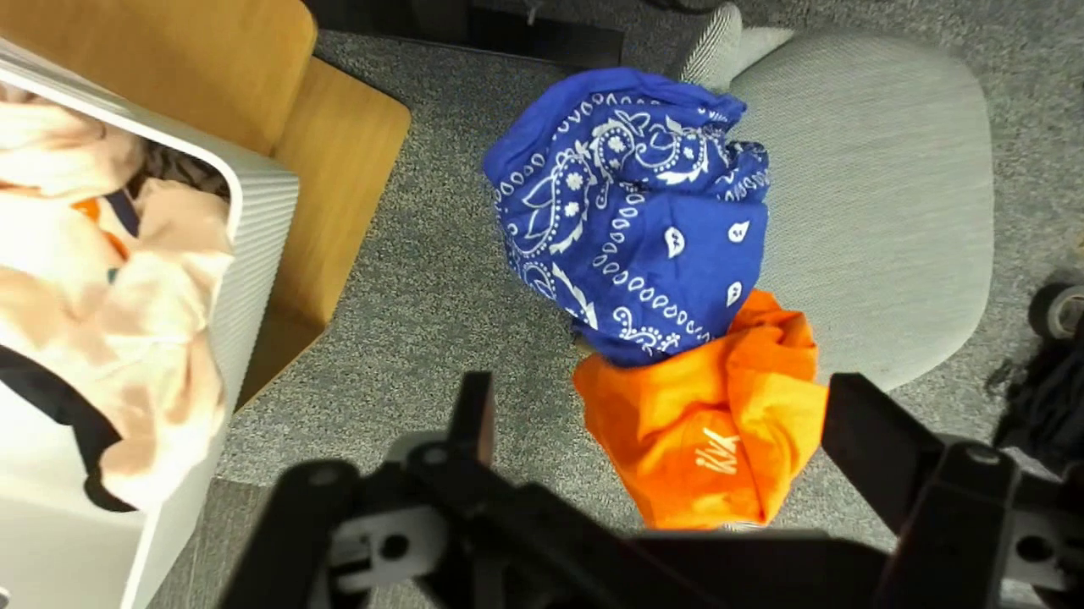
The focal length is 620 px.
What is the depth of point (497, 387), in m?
1.264
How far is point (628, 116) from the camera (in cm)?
36.8
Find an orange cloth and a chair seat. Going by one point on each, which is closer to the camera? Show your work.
Orange cloth: at (705, 419), depth: about 40.6 cm
Chair seat: at (867, 121), depth: about 72.9 cm
Depths: 40.6 < 72.9
Closer: orange cloth
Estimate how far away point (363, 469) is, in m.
1.271
